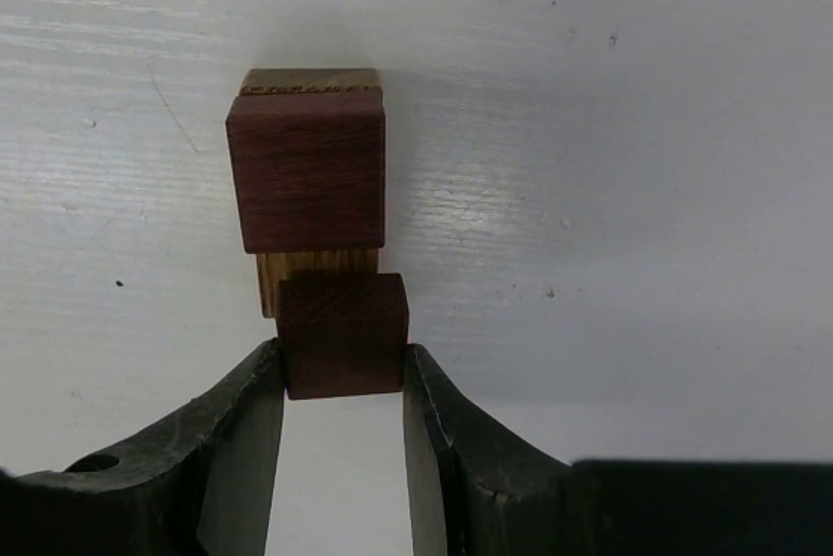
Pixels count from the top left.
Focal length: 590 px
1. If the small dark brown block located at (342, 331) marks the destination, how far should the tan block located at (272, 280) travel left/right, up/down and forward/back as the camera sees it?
Right 1.8 cm, then down 1.2 cm, then back 1.2 cm.
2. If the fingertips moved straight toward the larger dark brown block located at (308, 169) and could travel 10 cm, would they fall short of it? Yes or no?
No.
